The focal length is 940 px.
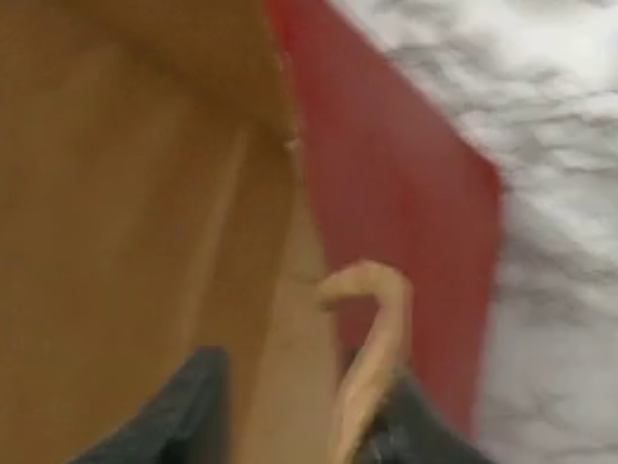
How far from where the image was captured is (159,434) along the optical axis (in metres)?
0.102

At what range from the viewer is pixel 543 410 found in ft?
1.389

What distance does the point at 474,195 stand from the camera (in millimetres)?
432

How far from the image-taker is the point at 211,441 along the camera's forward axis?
0.121 metres

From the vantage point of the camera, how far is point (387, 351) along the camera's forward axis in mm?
135

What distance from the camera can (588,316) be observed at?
0.426 meters

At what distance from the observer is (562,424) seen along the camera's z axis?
1.371 ft

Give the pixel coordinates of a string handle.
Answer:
(363, 361)
